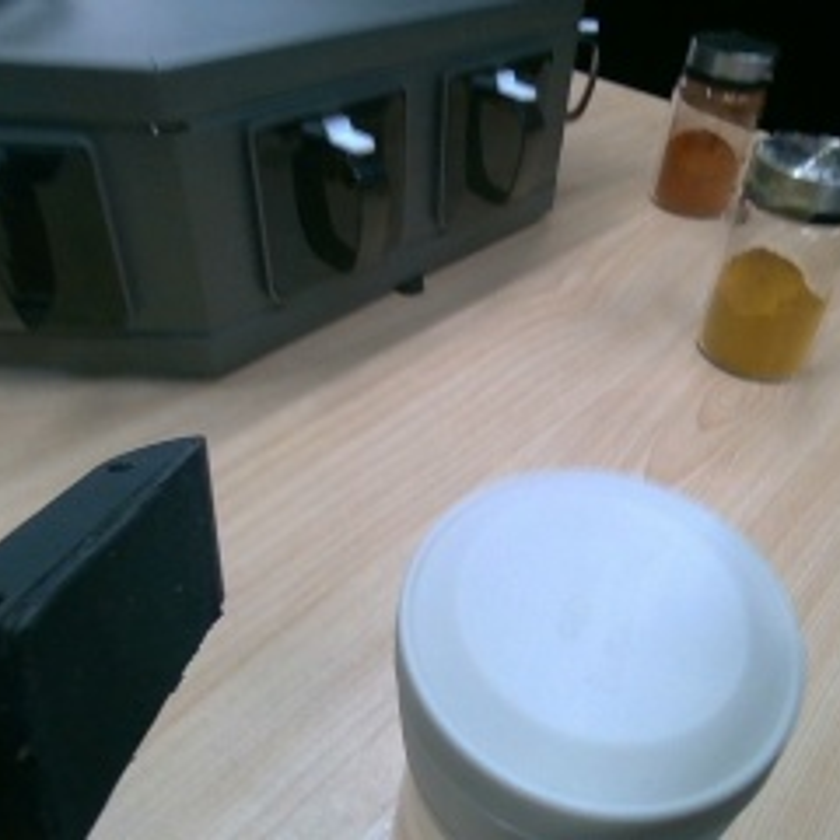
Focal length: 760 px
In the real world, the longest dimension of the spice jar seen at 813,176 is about 11.7cm.
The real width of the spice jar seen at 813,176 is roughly 5.6cm.
